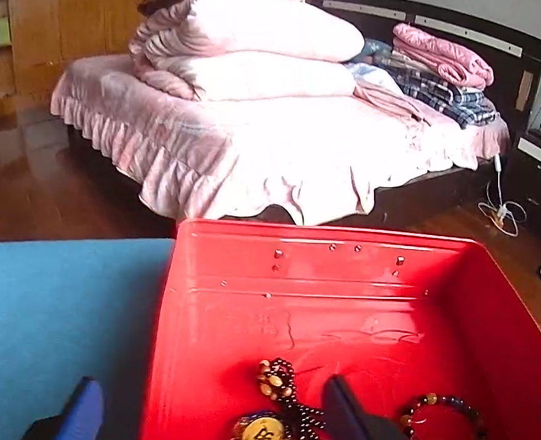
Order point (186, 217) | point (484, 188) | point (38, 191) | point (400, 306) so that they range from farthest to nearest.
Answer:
point (484, 188), point (38, 191), point (186, 217), point (400, 306)

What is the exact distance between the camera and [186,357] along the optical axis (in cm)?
23.3

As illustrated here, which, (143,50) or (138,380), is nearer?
(138,380)

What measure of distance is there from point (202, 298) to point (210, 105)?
747mm

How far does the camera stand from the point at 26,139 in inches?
81.95

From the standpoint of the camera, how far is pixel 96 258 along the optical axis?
30.8cm

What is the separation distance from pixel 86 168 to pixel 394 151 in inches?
55.93

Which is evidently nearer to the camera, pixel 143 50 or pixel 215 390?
pixel 215 390

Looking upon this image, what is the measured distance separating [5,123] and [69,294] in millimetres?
2923

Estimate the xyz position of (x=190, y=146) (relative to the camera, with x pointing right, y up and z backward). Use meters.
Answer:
(-0.182, 0.175, -0.876)

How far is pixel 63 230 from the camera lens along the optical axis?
1245 mm

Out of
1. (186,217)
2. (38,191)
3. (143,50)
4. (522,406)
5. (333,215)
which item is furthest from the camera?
(38,191)

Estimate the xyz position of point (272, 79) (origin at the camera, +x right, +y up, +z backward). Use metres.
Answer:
(0.017, 0.400, -1.038)

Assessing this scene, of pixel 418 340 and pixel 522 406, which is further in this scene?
pixel 418 340

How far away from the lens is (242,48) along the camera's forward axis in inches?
37.56

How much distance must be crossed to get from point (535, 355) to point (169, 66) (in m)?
1.09

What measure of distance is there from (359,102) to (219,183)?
690 millimetres

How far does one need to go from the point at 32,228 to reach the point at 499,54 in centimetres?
259.2

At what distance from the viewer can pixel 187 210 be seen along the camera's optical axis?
2.749ft

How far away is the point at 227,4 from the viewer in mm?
860

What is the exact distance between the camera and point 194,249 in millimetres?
265

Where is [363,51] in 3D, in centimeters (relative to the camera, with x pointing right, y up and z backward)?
(60.5, 106.6, -219.8)

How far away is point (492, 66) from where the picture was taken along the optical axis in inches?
74.99
